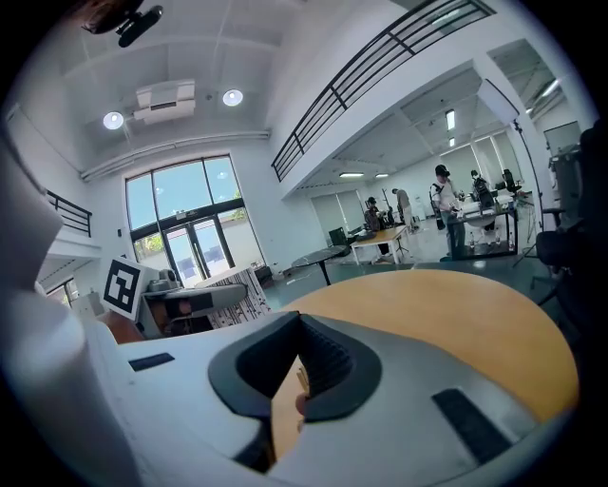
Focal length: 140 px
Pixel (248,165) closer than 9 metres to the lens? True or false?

True.

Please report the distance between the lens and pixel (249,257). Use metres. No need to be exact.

4.07

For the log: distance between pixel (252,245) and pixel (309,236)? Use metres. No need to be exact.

1.88

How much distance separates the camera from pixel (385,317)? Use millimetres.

366

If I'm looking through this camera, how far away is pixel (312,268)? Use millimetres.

4015

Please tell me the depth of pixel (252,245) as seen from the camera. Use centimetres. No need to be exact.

414

